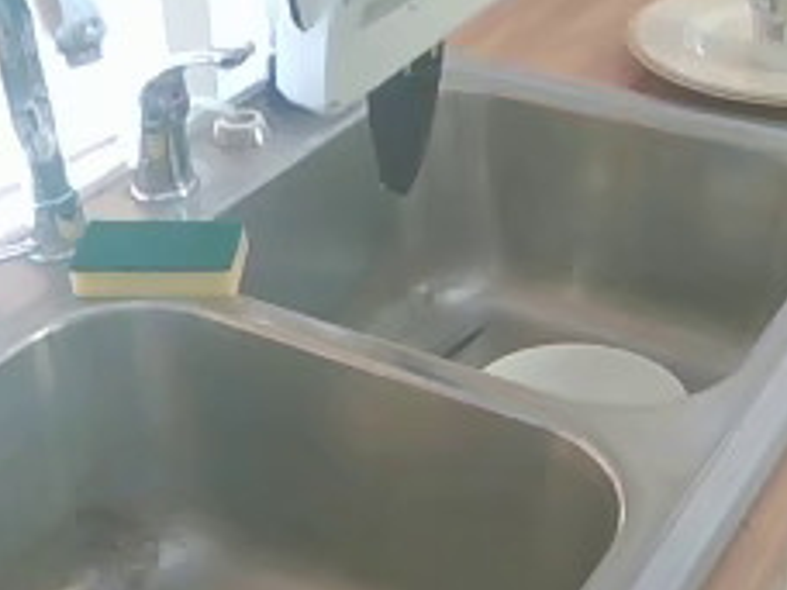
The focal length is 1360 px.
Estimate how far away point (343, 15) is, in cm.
67.9
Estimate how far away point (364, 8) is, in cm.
69.9
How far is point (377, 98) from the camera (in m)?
0.784
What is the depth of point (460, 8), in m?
0.779
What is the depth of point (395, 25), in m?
0.726
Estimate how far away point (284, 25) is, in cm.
68.7
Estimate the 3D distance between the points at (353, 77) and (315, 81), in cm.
2.7
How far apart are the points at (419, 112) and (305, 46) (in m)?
0.129
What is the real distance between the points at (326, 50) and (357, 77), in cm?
3.6
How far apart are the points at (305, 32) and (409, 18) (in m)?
0.077
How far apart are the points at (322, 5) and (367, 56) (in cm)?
5.1
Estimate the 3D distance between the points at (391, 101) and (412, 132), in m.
0.030
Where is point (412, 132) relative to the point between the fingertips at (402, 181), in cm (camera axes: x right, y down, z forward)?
0.6, -2.5, -3.5
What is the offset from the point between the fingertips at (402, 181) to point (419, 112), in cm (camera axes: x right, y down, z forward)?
1.0, -3.7, -3.7
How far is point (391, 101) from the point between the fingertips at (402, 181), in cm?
7.0
